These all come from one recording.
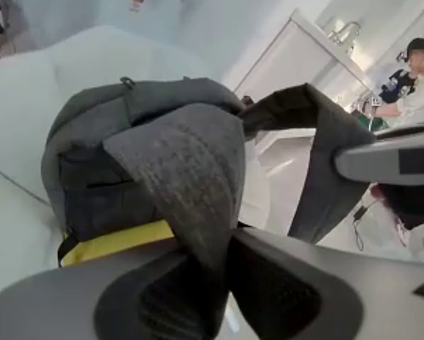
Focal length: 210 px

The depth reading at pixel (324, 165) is 0.18 metres.
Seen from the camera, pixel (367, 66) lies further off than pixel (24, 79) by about 2.03 metres.
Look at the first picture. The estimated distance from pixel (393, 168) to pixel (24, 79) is 0.56 metres.
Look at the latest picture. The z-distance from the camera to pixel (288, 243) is 0.09 metres.
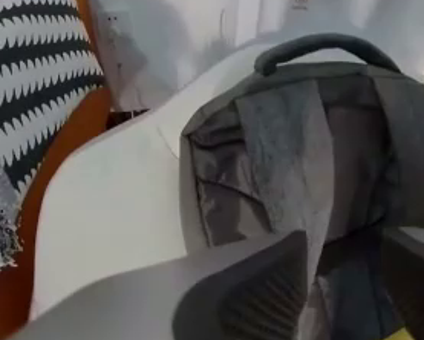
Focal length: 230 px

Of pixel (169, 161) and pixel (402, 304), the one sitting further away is pixel (169, 161).
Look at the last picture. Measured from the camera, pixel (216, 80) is 0.27 metres away.
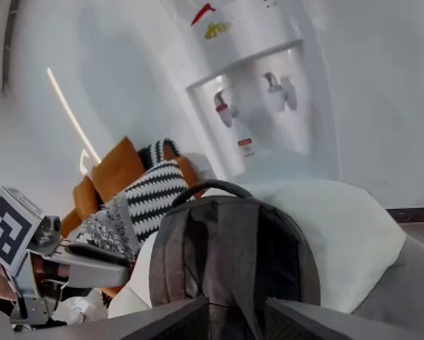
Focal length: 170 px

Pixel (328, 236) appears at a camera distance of 0.20 metres.
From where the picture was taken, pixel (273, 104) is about 0.31 metres away.
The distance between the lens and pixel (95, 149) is 1.25 metres.
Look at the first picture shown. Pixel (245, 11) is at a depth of 0.87 metres.
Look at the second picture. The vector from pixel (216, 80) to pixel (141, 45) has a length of 0.46 metres.
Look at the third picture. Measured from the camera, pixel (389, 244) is 0.15 metres away.
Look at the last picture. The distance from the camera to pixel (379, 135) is 0.42 metres.
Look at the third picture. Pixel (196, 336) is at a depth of 0.07 metres.
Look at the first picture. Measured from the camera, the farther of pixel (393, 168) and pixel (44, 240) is pixel (44, 240).
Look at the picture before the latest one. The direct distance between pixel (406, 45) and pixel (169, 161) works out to 0.88 metres.
